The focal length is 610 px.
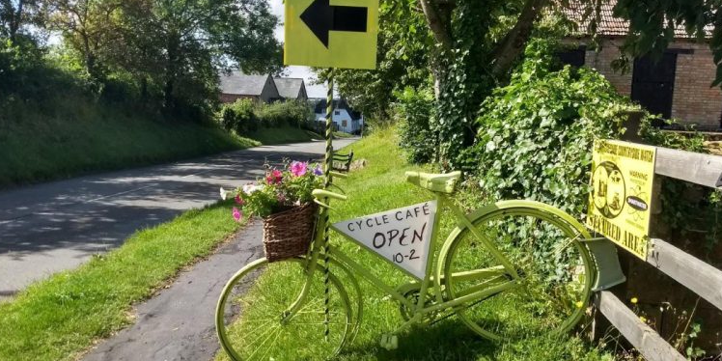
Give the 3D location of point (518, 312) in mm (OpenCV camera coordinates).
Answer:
(1020, 852, 3913)

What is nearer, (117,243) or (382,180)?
(117,243)

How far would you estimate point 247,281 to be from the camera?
504 cm

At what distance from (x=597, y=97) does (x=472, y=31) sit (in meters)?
4.57

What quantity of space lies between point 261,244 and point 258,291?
3640mm

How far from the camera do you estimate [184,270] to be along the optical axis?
6.87 m

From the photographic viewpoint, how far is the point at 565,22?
946 cm

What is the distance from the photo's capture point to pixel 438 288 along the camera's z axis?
145 inches

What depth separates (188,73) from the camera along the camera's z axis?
3078 centimetres

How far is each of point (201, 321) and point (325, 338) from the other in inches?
62.8

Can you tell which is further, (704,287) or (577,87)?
(577,87)

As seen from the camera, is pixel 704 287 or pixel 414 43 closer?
pixel 704 287

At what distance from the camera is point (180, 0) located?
31418 mm

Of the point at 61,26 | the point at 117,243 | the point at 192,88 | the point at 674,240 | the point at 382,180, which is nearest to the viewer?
the point at 674,240

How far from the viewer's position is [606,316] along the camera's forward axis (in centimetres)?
336

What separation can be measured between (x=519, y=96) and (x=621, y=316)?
102 inches

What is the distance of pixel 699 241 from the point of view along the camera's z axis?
332cm

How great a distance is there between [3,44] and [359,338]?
62.8 feet

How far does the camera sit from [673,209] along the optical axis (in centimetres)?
319

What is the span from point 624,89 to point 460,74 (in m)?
10.4

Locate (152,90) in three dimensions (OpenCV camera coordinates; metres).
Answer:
(-10.45, -4.53, 30.53)

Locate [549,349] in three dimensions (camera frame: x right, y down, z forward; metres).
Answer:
(1.07, 0.96, 3.41)

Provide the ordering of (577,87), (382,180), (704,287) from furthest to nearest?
(382,180), (577,87), (704,287)
